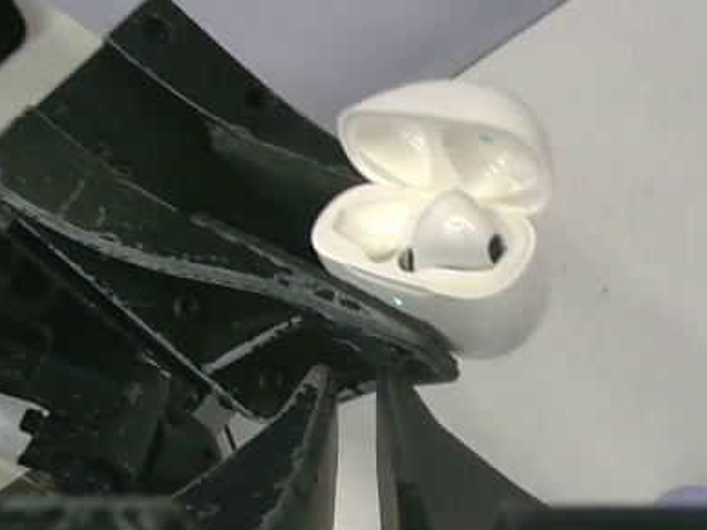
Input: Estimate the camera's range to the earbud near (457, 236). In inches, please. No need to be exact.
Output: 5 inches
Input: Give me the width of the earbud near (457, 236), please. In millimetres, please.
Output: 15 millimetres
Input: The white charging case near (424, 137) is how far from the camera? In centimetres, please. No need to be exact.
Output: 13 centimetres
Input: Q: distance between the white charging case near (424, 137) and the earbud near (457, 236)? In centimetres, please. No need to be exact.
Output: 2 centimetres
